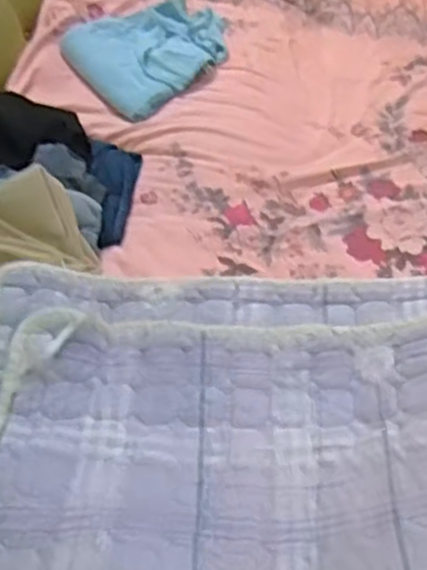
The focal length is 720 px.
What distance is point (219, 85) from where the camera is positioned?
1.501 meters

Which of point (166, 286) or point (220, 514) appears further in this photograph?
point (166, 286)

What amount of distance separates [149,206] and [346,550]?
732mm

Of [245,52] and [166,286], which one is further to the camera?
[245,52]

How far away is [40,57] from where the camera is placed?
1542mm

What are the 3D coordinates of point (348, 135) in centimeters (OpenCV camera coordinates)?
(26.6, -29.1, 143.6)

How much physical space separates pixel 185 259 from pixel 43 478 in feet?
1.545

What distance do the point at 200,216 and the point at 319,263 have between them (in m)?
0.232

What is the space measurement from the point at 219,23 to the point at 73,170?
0.508 m

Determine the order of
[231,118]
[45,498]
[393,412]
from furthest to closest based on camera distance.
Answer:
[231,118] > [393,412] > [45,498]

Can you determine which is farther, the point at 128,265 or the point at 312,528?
the point at 128,265

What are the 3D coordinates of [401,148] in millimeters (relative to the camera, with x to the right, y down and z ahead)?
(370, -267, 1423)

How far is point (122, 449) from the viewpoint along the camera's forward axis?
1013 mm

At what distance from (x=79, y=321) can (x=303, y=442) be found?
0.390m

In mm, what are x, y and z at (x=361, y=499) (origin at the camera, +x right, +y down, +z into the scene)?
(202, 294, 960)

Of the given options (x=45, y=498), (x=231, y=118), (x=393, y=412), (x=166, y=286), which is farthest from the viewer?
(x=231, y=118)

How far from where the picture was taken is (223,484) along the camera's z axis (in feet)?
3.245

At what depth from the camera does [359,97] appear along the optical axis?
1.494 metres

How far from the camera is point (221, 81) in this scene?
1510 millimetres

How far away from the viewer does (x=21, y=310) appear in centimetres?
113.2

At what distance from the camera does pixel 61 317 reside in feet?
3.723

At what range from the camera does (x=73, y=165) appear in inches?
52.39

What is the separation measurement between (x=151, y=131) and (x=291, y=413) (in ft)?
2.173
